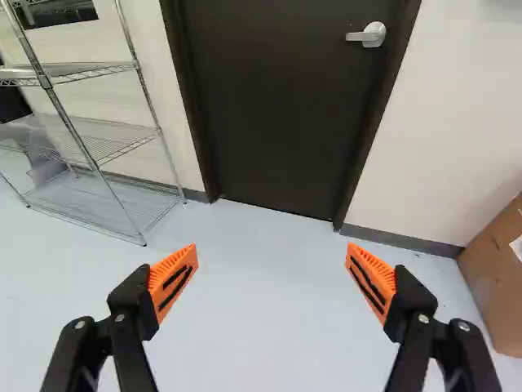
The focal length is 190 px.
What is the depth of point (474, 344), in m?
0.088
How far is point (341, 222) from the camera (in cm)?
123.8
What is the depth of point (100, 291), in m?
0.955
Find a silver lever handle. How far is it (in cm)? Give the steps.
Position in the image: (372, 37)
Opposite edges: (363, 29), (371, 47)
Size in pixels = sqrt((371 - 363)**2 + (47 - 29)**2) = 20 px
Real size ~ 7.0 cm
Distance from the camera = focal length * real size / size in pixels = 190 * 7.0 / 20 = 66.5 cm
